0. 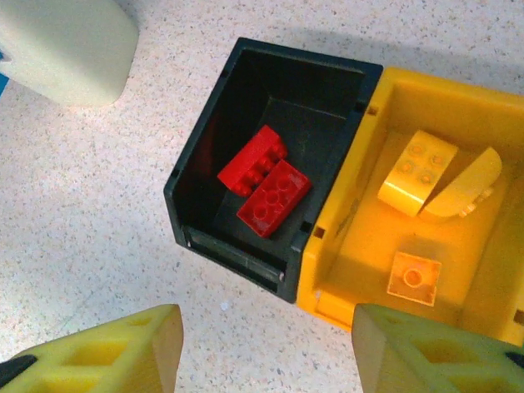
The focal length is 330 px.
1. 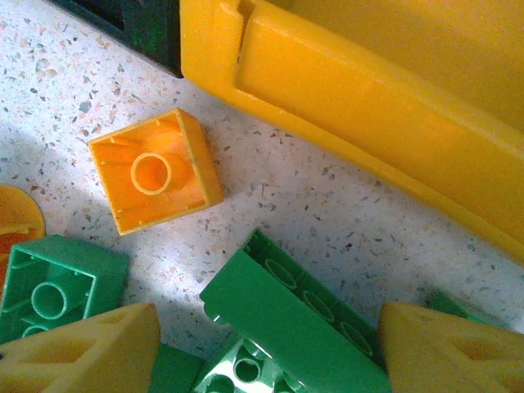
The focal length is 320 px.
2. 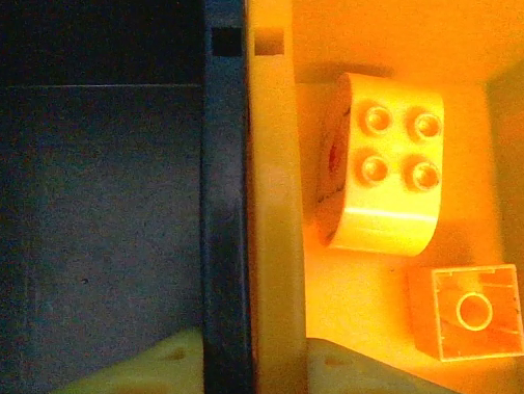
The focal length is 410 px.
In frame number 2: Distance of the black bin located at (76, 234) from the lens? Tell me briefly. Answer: Looks like 15.7 centimetres.
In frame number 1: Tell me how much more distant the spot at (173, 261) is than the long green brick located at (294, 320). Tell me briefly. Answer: It's 3.9 centimetres deeper.
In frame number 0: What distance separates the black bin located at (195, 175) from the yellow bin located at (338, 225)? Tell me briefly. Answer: Roughly 12.2 centimetres in a straight line.
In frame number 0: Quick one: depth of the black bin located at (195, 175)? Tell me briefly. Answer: Approximately 27.0 centimetres.
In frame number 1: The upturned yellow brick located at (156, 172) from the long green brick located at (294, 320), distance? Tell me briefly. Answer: That's roughly 6.4 centimetres.
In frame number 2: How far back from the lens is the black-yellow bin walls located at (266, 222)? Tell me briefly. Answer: Looks like 8.5 centimetres.
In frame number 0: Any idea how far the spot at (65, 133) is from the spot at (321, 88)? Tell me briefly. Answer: 33.7 centimetres
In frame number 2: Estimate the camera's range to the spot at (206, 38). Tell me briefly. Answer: It's roughly 9.0 centimetres from the lens.
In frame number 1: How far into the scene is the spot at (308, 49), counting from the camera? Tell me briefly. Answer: Maybe 6.7 centimetres.
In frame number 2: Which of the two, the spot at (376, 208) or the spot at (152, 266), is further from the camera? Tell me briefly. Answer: the spot at (152, 266)
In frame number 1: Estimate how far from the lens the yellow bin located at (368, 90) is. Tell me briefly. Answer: Approximately 6.8 centimetres.
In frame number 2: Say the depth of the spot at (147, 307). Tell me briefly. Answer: It's about 15.4 centimetres away.
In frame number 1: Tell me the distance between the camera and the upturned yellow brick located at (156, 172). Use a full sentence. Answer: The upturned yellow brick located at (156, 172) sits about 10.7 centimetres away.
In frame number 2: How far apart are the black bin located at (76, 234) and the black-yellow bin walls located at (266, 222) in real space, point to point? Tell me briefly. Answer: About 10.5 centimetres.
